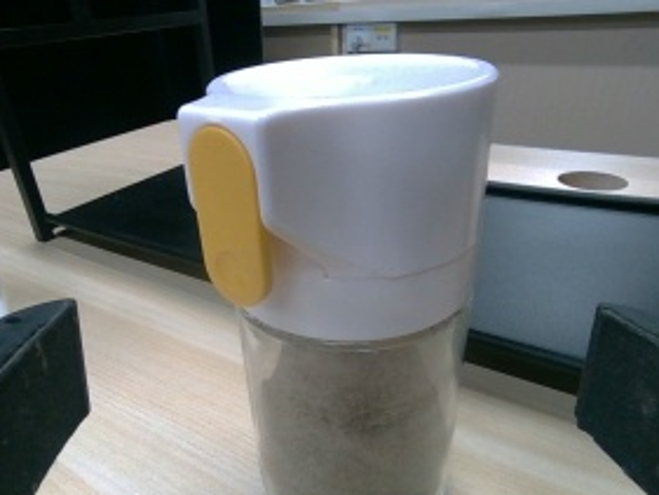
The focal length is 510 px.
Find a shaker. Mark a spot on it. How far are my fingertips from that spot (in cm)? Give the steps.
Where the fingertips would meet: pixel (321, 311), depth ≈ 11.2 cm
Shaker: pixel (359, 308), depth ≈ 11.1 cm
Forward = object depth − fingertip depth = 11.1 − 11.2 = -0.1 cm
Right of the fingertips ≈ 0.8 cm
Down from the fingertips ≈ -0.1 cm
Straight-line distance = √(forward² + right² + down²) = √((-0.1)² + 0.8² + (-0.1)²) = 0.8 cm
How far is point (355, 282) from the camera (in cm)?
10.7
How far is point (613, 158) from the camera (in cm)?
49.6
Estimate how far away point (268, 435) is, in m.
0.151
